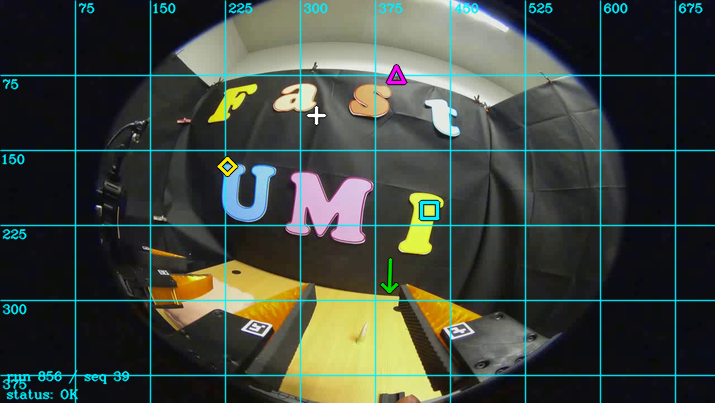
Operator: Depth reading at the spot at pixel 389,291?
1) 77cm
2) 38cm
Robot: 1) 77cm
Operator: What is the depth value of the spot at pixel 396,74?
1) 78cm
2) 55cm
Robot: 1) 78cm
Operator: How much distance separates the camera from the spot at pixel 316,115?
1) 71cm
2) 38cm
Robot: 1) 71cm
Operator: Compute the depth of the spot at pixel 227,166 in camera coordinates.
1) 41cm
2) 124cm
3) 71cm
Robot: 3) 71cm
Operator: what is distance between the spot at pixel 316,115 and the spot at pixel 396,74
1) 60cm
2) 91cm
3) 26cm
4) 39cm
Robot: 1) 60cm
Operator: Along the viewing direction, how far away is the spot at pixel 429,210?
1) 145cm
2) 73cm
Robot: 2) 73cm
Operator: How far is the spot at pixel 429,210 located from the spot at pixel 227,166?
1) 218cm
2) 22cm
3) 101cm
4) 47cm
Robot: 3) 101cm
